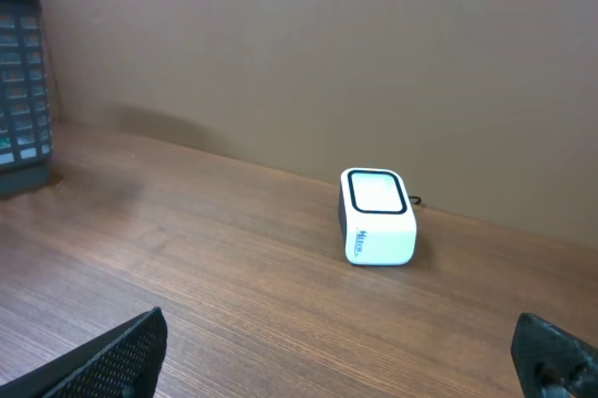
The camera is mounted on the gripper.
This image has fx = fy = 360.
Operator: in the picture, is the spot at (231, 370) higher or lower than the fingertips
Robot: In the picture, the spot at (231, 370) appears lower than the fingertips.
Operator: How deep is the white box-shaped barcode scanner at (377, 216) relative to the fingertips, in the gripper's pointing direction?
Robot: Around 327 mm forward.
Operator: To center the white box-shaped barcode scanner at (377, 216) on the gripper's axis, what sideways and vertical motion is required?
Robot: In the end effector's frame, pointing the fingers straight at the white box-shaped barcode scanner at (377, 216) calls for a shift of 44 mm to the right and 135 mm down.
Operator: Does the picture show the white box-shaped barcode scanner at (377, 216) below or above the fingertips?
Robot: In the picture, the white box-shaped barcode scanner at (377, 216) is above the fingertips.
